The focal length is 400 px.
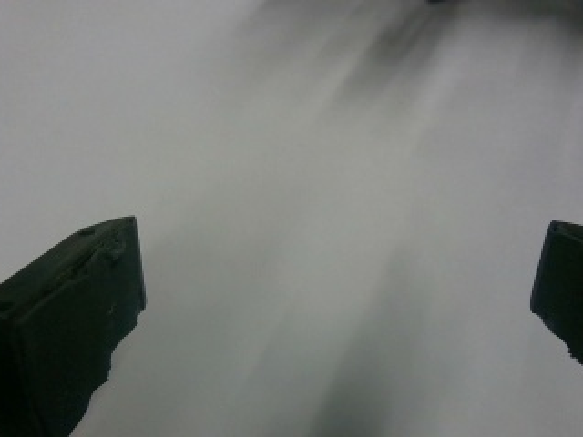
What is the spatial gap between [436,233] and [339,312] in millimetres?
58

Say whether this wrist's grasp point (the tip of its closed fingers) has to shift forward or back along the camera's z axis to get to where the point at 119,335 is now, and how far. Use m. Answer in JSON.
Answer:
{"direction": "back", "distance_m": 0.030}

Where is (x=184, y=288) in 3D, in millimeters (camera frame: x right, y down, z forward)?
(-41, 27, 154)

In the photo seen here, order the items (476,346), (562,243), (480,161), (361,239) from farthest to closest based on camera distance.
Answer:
(480,161) → (361,239) → (476,346) → (562,243)

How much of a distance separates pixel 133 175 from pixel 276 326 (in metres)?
0.095

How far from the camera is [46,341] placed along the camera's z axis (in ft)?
0.202

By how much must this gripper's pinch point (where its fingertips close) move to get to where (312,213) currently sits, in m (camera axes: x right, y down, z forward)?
(-0.003, -0.009, 0.062)

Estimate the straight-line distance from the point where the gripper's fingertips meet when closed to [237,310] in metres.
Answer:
0.058

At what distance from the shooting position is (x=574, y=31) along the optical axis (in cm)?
26.2

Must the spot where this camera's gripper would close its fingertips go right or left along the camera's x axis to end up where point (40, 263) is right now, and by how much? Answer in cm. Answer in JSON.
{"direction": "left", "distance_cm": 5.8}

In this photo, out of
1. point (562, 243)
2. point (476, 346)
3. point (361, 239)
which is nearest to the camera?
point (562, 243)

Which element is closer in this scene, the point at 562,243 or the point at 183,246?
the point at 562,243

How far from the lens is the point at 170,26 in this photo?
0.782ft

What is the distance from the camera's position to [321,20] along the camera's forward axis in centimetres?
25.1

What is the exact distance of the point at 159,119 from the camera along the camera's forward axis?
20.0 centimetres

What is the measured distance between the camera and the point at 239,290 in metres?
0.155

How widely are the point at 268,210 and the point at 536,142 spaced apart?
14.7 cm

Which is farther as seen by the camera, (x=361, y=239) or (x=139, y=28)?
(x=139, y=28)

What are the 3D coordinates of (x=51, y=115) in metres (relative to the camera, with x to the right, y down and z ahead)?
(-0.120, -0.052, 0.198)

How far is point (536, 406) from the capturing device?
0.137m

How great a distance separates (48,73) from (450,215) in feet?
0.724

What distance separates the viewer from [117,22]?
0.238 m

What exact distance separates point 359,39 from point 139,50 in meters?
0.132

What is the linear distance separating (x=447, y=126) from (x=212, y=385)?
169 mm

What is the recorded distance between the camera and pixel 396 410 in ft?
0.441

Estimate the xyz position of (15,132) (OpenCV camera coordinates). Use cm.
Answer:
(-13.3, -4.2, 19.1)
